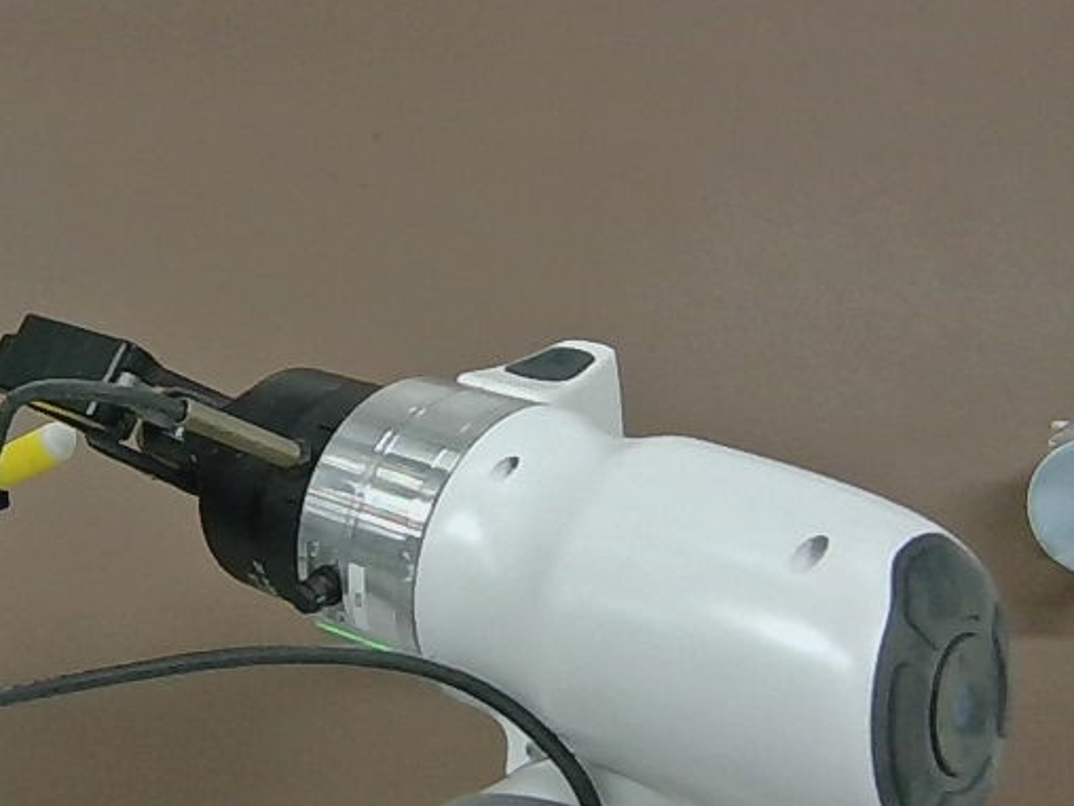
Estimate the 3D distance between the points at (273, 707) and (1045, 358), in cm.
51.7
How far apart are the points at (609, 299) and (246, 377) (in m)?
0.229
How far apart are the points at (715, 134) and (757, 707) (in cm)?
65.2
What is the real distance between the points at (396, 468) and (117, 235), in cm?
53.4
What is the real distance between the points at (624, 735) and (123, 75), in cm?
67.2
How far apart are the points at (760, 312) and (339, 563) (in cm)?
55.5
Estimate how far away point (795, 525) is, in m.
0.335
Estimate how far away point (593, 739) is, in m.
0.361
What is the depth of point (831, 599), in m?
0.321
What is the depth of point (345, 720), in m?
0.854
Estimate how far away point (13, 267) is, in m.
0.893
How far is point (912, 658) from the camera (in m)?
0.314
